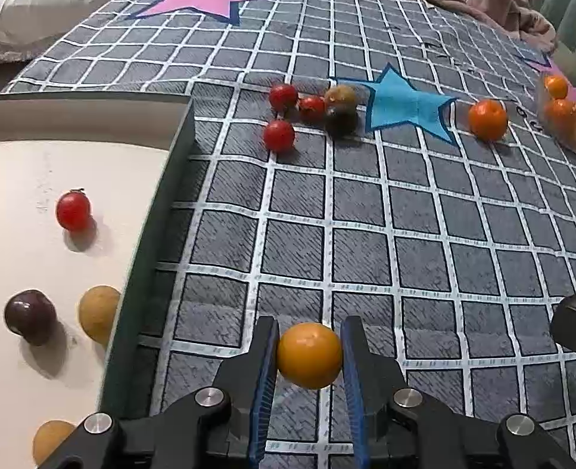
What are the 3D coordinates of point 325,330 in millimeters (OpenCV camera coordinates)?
(12, 31, 114)

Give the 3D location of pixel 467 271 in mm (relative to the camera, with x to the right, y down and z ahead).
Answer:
(113, 23, 212)

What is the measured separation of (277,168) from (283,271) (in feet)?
0.26

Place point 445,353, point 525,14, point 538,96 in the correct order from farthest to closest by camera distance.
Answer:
point 525,14, point 538,96, point 445,353

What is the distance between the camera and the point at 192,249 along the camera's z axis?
198 millimetres

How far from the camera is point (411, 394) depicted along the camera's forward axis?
0.255ft

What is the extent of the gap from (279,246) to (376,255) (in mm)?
57

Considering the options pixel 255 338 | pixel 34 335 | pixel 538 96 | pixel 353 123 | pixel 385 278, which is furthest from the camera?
pixel 538 96

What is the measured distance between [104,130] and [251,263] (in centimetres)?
15.2

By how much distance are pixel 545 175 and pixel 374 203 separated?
0.654 feet

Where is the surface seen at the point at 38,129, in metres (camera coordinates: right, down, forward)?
(-0.198, -0.081, 0.233)

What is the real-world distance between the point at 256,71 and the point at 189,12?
18.0 centimetres

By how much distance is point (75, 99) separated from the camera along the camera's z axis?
0.22 metres

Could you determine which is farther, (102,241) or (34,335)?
(102,241)

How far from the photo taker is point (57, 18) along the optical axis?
2.822ft

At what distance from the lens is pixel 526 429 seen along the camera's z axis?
0.191ft

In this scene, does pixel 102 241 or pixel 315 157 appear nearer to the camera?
pixel 102 241

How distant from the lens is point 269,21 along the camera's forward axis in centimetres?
38.5

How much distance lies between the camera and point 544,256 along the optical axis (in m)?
0.23

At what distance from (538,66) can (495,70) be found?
0.17m

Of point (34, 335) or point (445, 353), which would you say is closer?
point (34, 335)

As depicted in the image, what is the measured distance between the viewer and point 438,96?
1.048 ft

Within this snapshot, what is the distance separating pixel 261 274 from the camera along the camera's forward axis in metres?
0.20
